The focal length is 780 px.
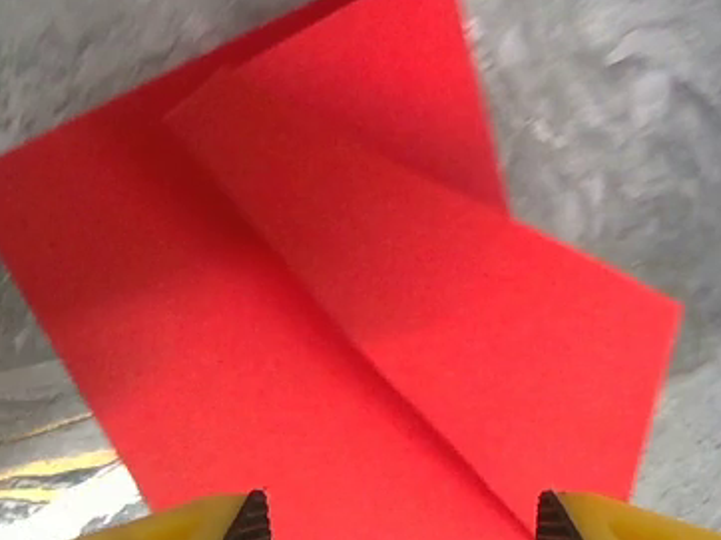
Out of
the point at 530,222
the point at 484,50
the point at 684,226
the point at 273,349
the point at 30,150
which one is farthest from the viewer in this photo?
the point at 684,226

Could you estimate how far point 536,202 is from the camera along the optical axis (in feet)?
0.590

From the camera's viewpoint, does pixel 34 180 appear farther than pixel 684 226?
No

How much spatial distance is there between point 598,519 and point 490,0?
0.112 m

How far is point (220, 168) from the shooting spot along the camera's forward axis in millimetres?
116

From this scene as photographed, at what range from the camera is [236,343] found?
12.4 centimetres

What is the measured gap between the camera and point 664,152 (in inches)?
8.81

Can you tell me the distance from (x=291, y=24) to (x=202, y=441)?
0.067 meters

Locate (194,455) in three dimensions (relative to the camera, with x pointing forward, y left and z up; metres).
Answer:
(0.123, 0.026, -0.029)

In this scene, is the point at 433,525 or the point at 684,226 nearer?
the point at 433,525

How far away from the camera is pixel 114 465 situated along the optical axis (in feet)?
0.373

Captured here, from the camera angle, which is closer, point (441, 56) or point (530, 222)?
point (441, 56)

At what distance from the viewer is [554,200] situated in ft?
0.609

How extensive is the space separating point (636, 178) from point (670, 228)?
0.099 ft

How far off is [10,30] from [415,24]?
0.071 metres

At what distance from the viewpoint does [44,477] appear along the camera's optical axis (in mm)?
107

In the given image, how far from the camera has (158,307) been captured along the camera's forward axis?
11.4cm

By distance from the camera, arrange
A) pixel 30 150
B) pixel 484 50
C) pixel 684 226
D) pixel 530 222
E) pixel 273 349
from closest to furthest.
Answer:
pixel 30 150 → pixel 273 349 → pixel 484 50 → pixel 530 222 → pixel 684 226

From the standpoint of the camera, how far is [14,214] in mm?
98

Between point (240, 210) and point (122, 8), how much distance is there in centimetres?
3.3

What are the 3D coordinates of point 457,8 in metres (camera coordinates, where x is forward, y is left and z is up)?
(0.147, -0.018, 0.050)

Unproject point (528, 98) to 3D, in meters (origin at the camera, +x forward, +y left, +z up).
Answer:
(0.172, -0.038, 0.038)
